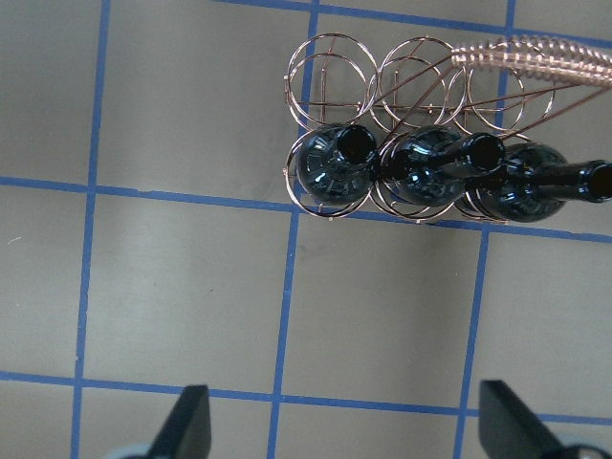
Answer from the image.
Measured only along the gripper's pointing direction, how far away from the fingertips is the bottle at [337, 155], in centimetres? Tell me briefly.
It's 13.6 centimeters.
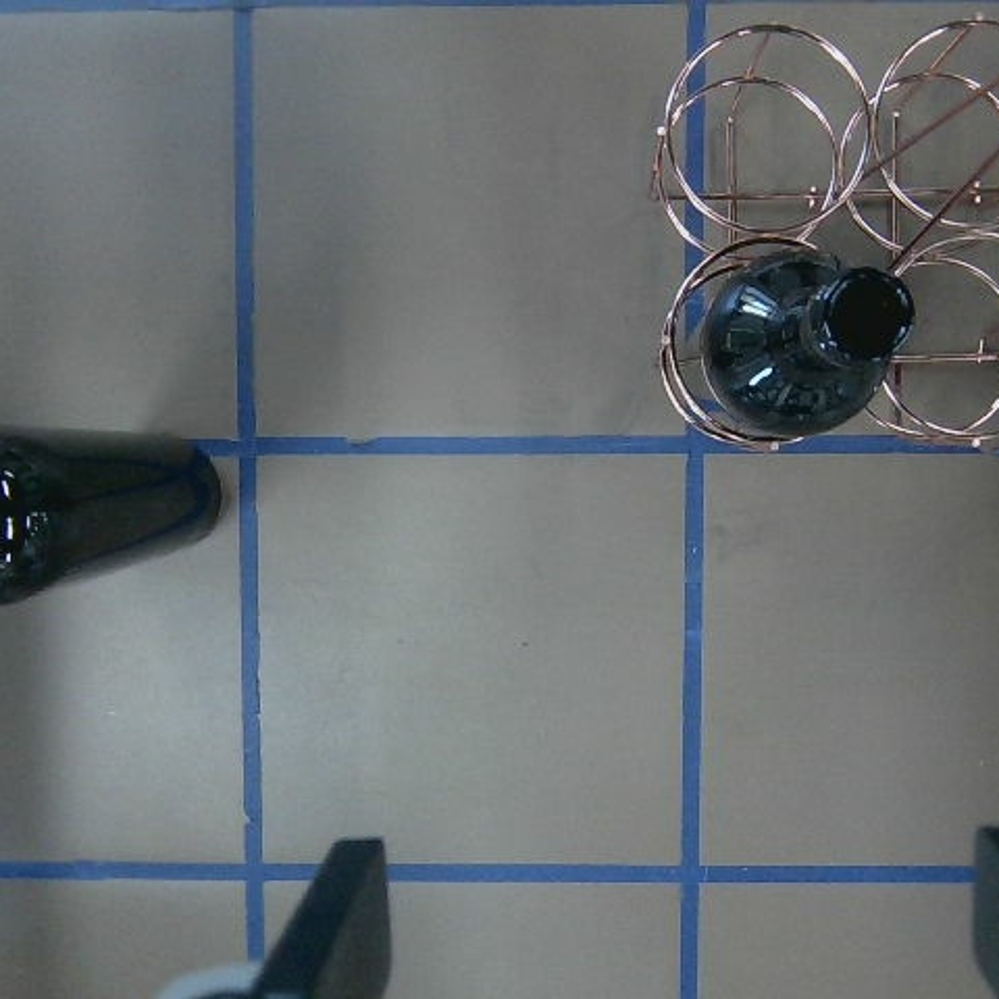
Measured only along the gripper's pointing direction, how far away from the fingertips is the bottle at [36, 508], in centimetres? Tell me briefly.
It's 21.7 centimeters.
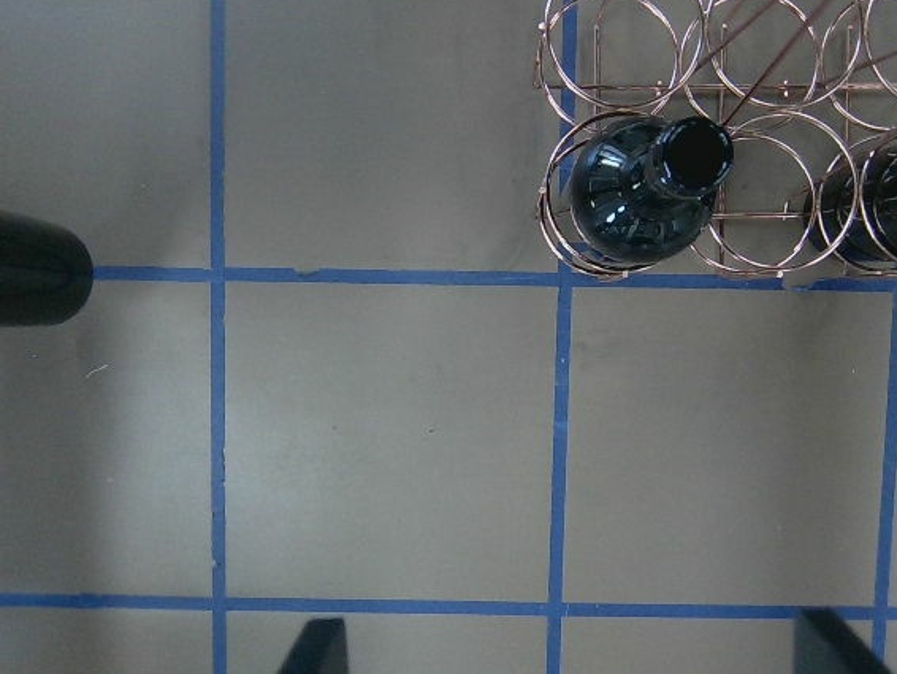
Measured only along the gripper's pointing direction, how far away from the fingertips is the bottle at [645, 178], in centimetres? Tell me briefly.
It's 14.1 centimeters.
